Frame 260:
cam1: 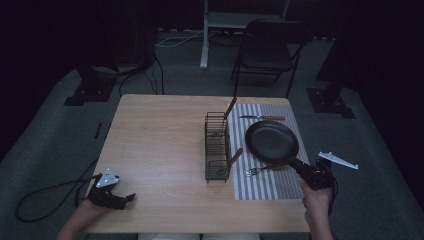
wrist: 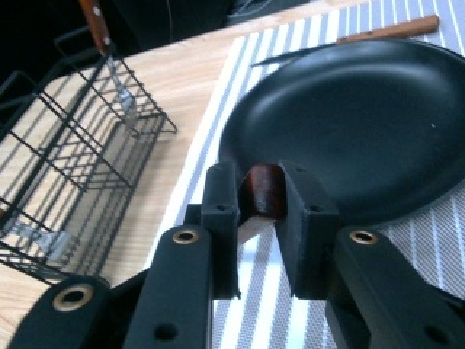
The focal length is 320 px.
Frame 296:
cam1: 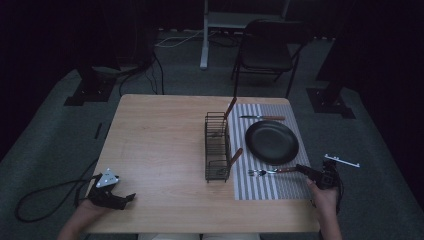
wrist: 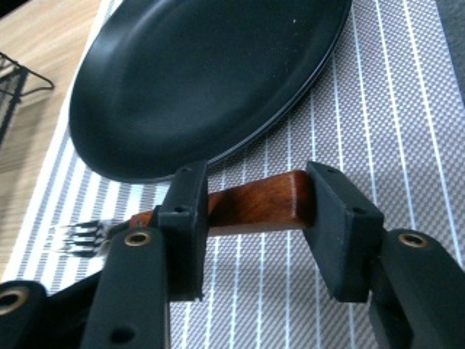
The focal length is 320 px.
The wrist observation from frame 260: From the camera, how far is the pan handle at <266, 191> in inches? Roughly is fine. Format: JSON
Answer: {"value_in": 4}
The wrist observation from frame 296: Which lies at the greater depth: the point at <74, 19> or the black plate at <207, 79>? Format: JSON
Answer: {"value": "point at <74, 19>"}
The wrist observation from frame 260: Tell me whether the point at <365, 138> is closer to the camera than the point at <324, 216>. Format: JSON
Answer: {"value": false}
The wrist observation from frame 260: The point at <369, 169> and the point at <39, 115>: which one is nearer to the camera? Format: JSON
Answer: {"value": "point at <369, 169>"}
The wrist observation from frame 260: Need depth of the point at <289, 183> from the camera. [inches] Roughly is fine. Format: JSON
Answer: {"value_in": 4}
